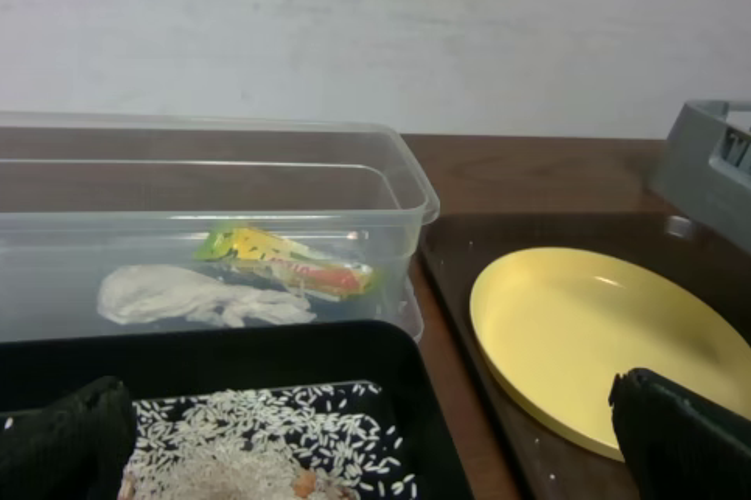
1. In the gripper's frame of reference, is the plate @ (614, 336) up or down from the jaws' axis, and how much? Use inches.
Move the gripper 6.0 in down.
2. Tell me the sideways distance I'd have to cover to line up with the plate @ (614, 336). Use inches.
6.7 in to the right, more or less.
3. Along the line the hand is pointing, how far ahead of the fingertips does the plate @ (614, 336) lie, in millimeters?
About 208 mm along the axis.
